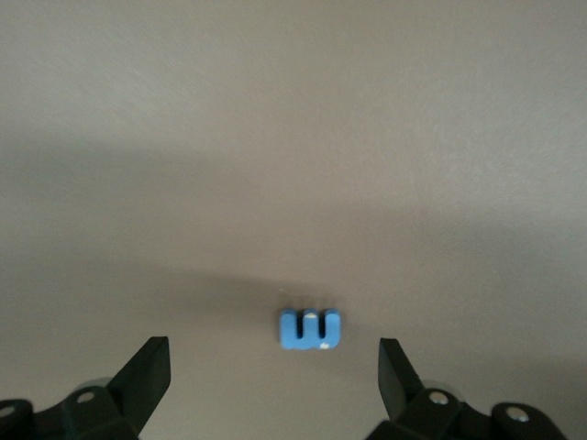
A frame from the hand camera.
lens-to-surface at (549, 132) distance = 0.201 m.
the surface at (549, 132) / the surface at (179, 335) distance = 0.256 m.
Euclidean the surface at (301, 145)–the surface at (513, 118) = 0.121 m.
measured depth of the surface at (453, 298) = 0.221 m.
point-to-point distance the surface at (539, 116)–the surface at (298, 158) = 0.139 m.
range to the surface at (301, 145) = 0.207 m.
